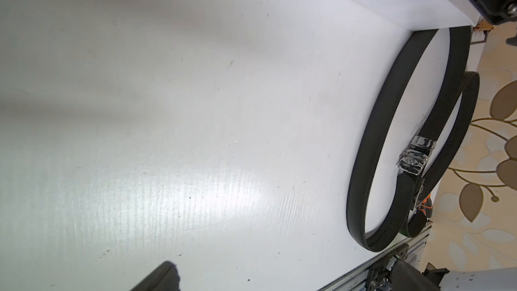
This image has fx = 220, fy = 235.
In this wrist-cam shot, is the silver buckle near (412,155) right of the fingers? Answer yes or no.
Yes.
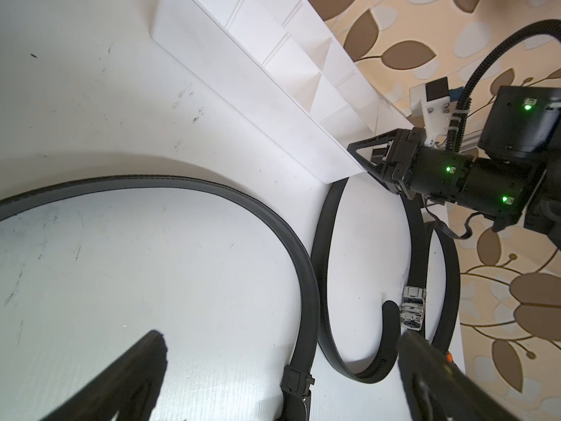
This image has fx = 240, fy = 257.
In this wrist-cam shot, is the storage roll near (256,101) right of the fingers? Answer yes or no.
No.
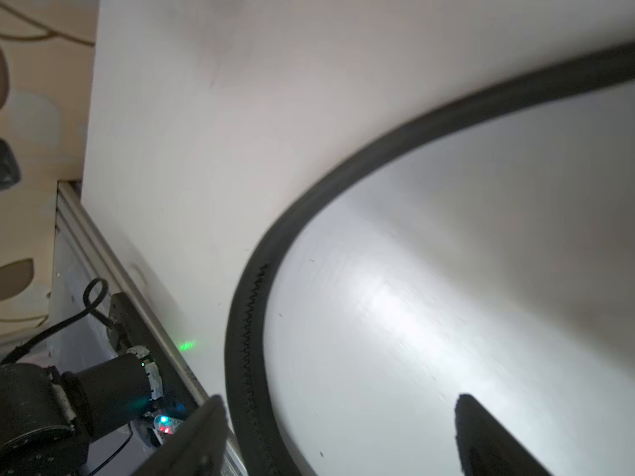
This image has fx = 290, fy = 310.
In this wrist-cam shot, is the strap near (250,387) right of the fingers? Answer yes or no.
No.
